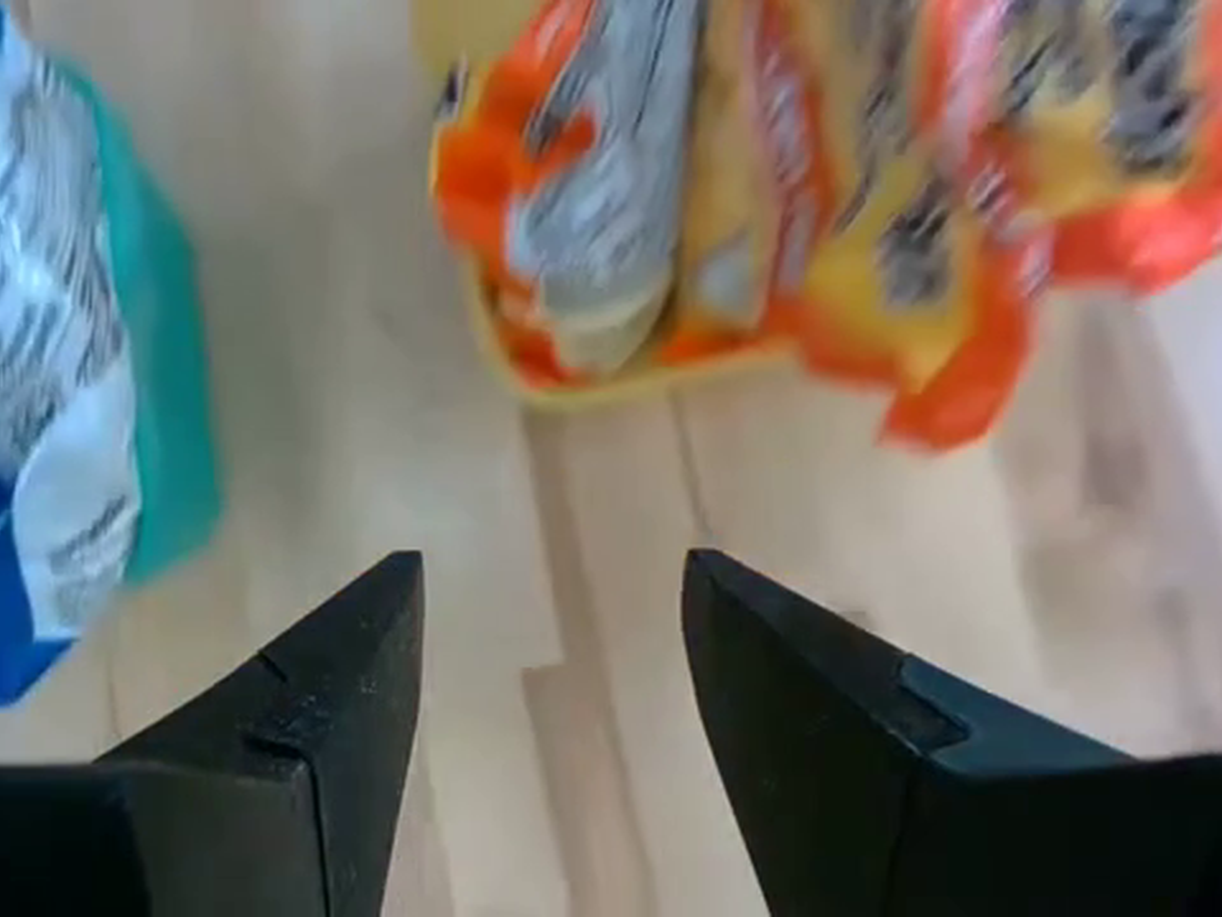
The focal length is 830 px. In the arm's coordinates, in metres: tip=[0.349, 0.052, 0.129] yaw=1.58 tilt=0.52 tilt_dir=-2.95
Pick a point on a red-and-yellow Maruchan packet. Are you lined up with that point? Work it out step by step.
Red-and-yellow Maruchan packet: pixel (1118, 110)
Where the gripper would land: (579, 592)
Offset right in the picture ≈ 0.106 m
Offset up in the picture ≈ 0.092 m
Picture right, in the arm's axes = (cos(yaw), sin(yaw)) = (cos(1.58), sin(1.58)) = (-0.009, 1.000)
Picture up, in the arm's axes = (-sin(yaw), cos(yaw)) = (-1.000, -0.009)
Move = offset right · picture right + offset up · picture up = 0.106 · (-0.009, 1.000) + 0.092 · (-1.000, -0.009) = (-0.093, 0.105) m
Target = tip + move = (0.349, 0.052) + (-0.093, 0.105) = (0.256, 0.157) m
Distance to move = √((-0.093)² + 0.105²) = 0.140 m
Lined up (within 0.02 m)? 0.140 ≥ 0.02, so no
